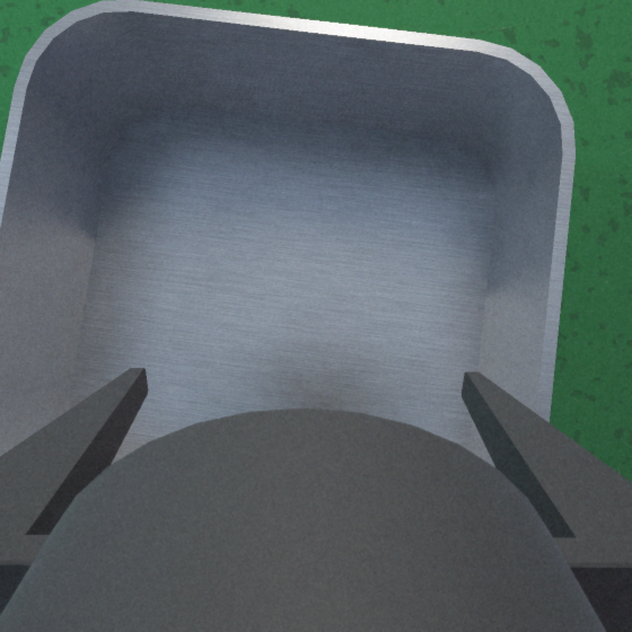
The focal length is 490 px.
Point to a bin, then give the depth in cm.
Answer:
(278, 220), 27.2 cm

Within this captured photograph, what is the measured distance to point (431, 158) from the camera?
10.74 inches

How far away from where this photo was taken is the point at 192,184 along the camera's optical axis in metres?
0.274

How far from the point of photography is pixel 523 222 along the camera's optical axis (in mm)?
226

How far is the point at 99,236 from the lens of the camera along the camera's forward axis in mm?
273

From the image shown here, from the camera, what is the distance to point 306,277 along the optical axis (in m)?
0.269

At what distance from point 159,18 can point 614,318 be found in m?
0.270

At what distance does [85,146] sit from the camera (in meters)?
0.249

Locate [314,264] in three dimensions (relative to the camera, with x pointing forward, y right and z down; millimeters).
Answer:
(269, -1, -28)

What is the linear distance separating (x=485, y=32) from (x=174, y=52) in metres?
0.178

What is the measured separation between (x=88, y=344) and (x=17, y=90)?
0.128 meters

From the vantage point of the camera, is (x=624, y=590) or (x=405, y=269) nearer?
(x=624, y=590)

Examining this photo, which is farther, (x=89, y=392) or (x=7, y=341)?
(x=89, y=392)

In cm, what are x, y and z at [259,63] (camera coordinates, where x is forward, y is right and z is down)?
(22.7, -2.7, -11.8)

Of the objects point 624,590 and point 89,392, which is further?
point 89,392

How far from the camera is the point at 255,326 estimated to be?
26.7 centimetres

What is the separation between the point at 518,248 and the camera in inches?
8.94

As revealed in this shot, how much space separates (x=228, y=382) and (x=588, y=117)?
252 millimetres
